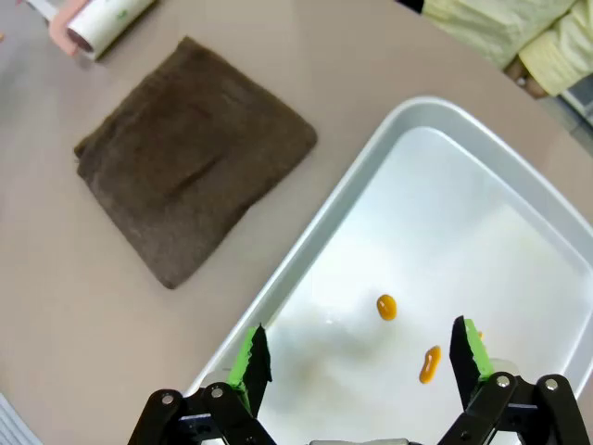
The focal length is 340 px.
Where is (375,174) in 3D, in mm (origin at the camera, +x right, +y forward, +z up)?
(66, 256, 45)

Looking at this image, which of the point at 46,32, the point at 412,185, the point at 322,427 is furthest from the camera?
the point at 46,32

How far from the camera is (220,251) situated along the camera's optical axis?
249 millimetres

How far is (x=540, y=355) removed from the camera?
231 mm

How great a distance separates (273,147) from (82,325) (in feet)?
0.718

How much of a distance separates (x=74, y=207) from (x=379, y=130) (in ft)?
0.866

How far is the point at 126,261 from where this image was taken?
24.9 centimetres

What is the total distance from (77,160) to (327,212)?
0.759 feet

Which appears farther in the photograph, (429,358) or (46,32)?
(46,32)

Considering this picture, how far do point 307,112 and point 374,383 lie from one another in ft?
0.722

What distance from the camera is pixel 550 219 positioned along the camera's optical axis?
24.7 centimetres

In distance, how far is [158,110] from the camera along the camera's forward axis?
259mm

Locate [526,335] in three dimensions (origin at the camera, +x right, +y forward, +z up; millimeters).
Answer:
(204, 235, -89)

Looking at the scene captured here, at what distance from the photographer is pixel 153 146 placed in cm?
25.4

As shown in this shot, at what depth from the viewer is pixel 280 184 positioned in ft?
0.841

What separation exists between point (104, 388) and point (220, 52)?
31.5 centimetres

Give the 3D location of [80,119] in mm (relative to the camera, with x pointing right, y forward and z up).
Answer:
(-206, 272, 111)

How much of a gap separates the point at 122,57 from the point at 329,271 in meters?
0.288

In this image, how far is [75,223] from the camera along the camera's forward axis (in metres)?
0.256

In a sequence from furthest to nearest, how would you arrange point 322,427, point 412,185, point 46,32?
point 46,32 > point 412,185 > point 322,427

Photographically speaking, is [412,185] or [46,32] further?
[46,32]

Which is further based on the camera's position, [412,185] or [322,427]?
[412,185]

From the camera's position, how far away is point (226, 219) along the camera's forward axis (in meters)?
0.248
